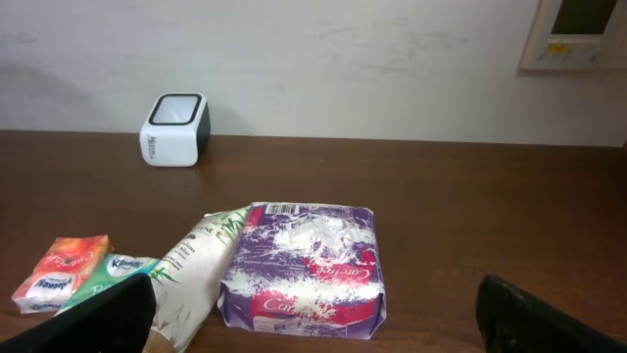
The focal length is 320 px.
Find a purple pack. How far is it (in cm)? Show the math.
Location: (304, 289)
Edges: (229, 265), (381, 273)
Size in pixels = sqrt((381 - 229)^2 + (273 - 265)^2) = 152 px
Real size ≈ 12.0 cm
Distance from the camera = focal length * real size / size in pixels = 320 * 12.0 / 152 = 25.3 cm
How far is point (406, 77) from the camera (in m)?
0.568
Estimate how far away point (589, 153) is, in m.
0.590
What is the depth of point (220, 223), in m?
0.336
